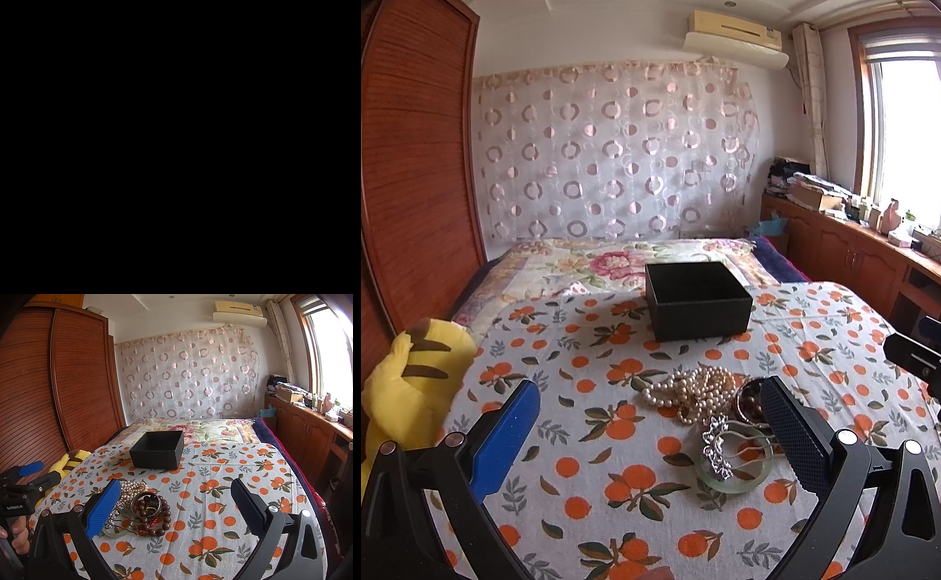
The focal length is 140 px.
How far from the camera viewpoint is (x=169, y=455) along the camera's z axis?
0.324 metres

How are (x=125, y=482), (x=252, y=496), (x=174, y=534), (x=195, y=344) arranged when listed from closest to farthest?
(x=252, y=496)
(x=174, y=534)
(x=125, y=482)
(x=195, y=344)

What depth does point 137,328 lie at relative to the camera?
65.98 inches

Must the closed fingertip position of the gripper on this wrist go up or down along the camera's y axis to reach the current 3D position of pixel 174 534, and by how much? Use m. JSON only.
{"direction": "down", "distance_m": 0.115}

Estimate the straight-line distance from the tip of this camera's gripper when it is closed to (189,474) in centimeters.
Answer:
19.8

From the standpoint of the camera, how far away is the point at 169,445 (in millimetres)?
439

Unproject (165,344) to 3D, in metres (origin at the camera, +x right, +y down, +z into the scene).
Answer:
(-0.160, -1.560, 1.756)

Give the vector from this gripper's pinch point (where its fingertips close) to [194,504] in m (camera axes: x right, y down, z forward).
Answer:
(0.035, 0.082, 0.109)

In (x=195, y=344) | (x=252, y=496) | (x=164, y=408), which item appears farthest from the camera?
(x=164, y=408)

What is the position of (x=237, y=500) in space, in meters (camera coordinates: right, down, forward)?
(0.049, 0.046, 0.093)

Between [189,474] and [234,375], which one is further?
[234,375]

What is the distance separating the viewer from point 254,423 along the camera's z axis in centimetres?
124.3

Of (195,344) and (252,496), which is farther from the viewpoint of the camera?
(195,344)

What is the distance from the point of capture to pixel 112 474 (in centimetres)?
35.0

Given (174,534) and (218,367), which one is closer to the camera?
(174,534)

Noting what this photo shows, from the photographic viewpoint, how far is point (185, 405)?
85.28 inches

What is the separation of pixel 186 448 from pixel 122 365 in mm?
2310

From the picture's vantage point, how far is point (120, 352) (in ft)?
6.217

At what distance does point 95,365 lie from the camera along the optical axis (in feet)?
3.194

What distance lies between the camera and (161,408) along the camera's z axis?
2.257 m

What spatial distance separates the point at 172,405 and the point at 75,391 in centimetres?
159.9

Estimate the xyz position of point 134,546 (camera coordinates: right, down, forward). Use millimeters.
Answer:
(-67, 170, 165)

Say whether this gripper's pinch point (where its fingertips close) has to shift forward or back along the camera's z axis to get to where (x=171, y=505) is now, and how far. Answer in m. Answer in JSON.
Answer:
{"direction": "forward", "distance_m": 0.115}

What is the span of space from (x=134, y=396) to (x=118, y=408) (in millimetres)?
952

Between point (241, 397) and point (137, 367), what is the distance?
1.781 m

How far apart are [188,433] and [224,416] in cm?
119.7

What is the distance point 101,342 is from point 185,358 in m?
1.291
